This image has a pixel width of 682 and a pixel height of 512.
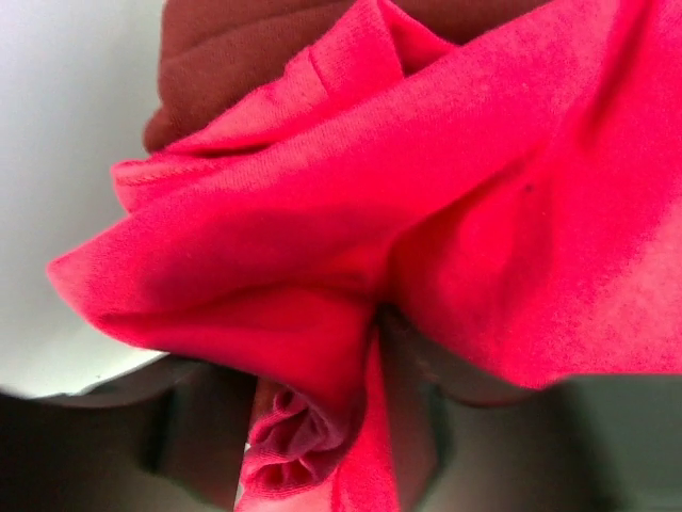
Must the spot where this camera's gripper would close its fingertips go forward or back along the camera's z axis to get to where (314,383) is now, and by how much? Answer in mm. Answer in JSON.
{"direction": "back", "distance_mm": 40}

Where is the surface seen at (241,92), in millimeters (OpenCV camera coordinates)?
(-22, -40, 98)

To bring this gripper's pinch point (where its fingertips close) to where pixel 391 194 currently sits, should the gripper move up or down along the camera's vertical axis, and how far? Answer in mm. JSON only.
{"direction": "up", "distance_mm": 31}

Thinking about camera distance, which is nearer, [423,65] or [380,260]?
[423,65]

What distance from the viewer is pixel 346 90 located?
0.281 feet

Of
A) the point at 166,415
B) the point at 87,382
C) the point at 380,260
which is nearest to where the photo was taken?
the point at 166,415

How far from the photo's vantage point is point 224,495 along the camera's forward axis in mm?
108

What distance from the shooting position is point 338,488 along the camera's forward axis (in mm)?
152

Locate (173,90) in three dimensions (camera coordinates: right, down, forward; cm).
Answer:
(-3.9, -4.1, 9.8)

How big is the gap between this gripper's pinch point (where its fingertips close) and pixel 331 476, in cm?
6.1

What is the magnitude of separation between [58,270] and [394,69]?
79 millimetres

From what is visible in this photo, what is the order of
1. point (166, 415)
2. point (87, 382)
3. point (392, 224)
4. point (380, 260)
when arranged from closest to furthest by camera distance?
point (166, 415)
point (392, 224)
point (380, 260)
point (87, 382)

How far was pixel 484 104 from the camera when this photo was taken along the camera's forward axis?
79 mm

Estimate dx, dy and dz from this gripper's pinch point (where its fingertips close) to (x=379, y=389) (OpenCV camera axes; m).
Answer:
(0.019, 0.024, -0.015)

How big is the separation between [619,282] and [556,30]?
6.0 cm

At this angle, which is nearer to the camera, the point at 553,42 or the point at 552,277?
the point at 553,42

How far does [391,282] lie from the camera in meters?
0.122

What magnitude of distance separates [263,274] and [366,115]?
0.039 metres

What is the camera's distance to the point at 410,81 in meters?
0.079

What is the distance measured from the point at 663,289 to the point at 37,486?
0.125 metres

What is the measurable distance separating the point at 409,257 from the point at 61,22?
122 millimetres

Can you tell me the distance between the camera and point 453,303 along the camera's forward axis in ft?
0.376

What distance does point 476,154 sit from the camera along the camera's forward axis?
0.277ft

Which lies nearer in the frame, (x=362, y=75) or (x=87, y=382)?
(x=362, y=75)

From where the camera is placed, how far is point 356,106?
82mm

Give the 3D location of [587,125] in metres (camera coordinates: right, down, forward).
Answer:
(0.058, -0.032, 0.095)

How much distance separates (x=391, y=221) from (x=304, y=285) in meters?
0.029
